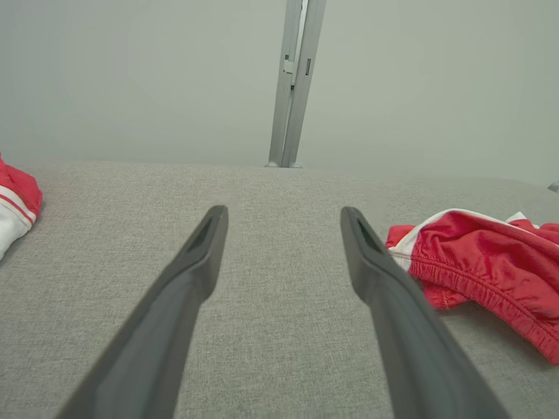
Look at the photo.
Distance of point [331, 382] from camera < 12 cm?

No

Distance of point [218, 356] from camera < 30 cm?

Yes

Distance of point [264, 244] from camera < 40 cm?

Yes

